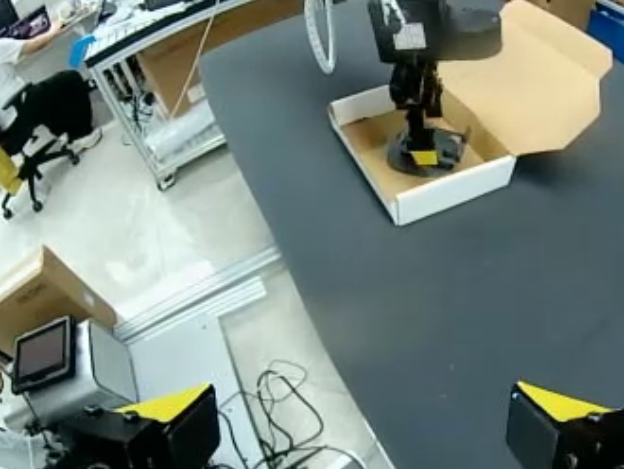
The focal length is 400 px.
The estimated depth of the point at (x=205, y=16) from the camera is 1319 millimetres.
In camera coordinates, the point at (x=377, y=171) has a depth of 458 millimetres.
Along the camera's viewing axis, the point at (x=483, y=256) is 359 millimetres out.
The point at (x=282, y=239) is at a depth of 427 millimetres.
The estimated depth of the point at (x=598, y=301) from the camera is 298 millimetres.
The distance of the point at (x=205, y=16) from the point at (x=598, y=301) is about 1518 millimetres.
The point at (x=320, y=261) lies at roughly 397 millimetres from the camera.
